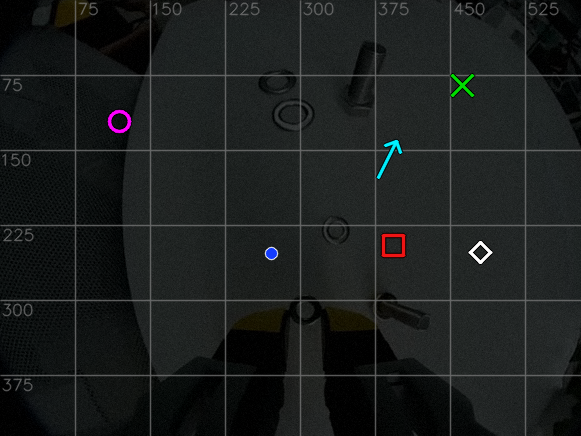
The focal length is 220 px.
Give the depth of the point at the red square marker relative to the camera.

149 millimetres.

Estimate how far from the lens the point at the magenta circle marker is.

191 millimetres.

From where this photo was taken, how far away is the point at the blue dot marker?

152 millimetres.

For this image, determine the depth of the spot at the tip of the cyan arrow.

167 millimetres.

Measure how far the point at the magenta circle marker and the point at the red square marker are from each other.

324 millimetres.

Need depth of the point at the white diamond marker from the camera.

143 millimetres.

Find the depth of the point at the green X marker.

186 millimetres.

